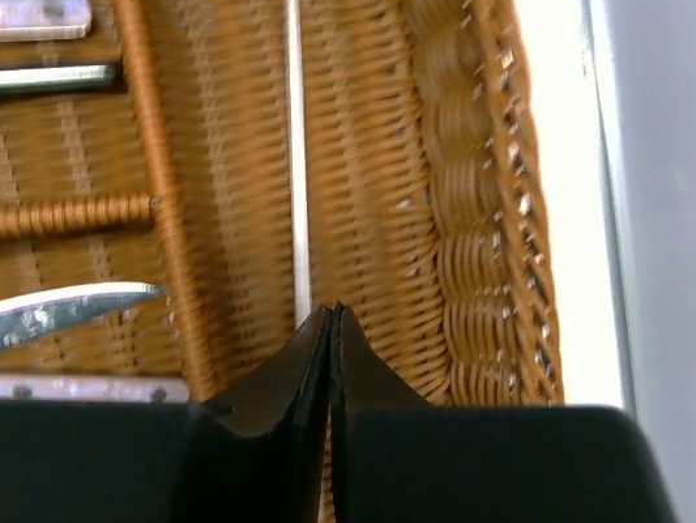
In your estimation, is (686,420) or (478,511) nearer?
(478,511)

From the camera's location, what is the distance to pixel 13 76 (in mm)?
183

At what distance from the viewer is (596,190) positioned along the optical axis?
292 millimetres

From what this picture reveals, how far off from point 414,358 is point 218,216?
0.360ft

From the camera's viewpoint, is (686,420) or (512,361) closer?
(512,361)

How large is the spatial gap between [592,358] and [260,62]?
241 millimetres

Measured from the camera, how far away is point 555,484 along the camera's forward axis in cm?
3.1

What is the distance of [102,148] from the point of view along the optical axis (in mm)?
197

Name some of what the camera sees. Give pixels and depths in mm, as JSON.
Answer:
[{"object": "white chopstick", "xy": [298, 136], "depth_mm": 218}, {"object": "wicker tray", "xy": [485, 202], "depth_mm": 202}]

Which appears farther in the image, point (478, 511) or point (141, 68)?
point (141, 68)

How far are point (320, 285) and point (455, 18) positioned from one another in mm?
120

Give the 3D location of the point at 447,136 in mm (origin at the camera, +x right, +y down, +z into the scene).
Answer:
(42, -52, 214)

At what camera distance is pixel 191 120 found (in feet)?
0.676

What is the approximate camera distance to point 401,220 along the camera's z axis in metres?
0.233

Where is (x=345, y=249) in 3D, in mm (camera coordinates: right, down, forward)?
(-1, -5, 228)

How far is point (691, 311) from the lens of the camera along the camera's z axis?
0.966 ft

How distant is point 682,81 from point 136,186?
0.281 metres

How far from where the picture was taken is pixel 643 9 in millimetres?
282
